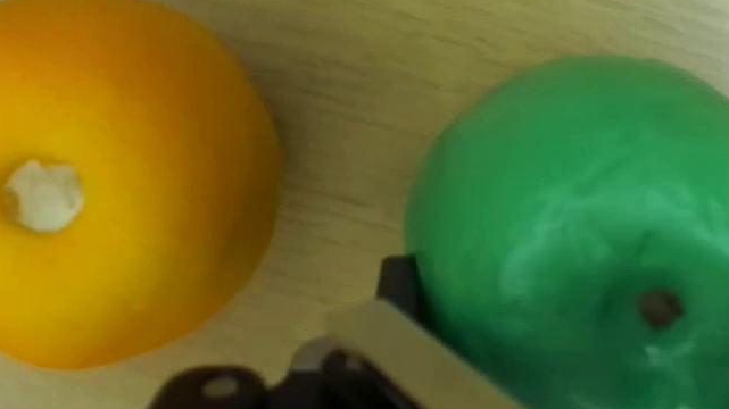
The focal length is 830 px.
The z-distance from the camera to the apple at (618, 222) is 12.2 cm.
The apple at (618, 222) and the spot at (322, 233) are 10.3 cm apart.
The spot at (17, 105) sits 15.5 cm from the camera.
Measured from the camera, the spot at (348, 343) is 11.9 cm away.
The real-world distance between the spot at (134, 106) and the spot at (421, 289) is approximately 6.2 cm.
From where the picture was taken, the spot at (134, 106) is about 15.7 cm away.
Looking through the camera, the spot at (421, 289) is about 14.3 cm away.
